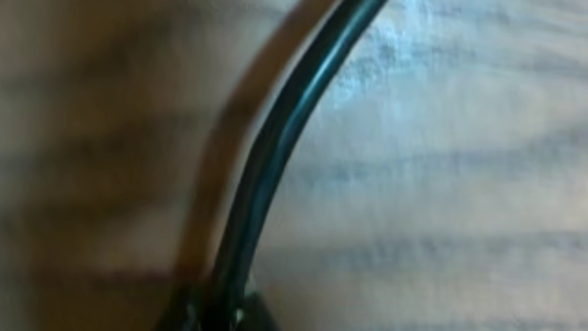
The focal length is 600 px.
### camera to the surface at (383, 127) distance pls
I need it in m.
Its depth is about 0.101 metres.

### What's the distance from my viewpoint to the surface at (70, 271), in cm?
9.7 centimetres from the camera.

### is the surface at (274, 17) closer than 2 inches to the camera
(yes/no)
No

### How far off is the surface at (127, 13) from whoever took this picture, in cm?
It's roughly 9.1 centimetres from the lens.

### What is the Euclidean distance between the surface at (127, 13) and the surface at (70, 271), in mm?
My estimate is 43 millimetres.

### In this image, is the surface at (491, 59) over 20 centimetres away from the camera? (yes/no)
No

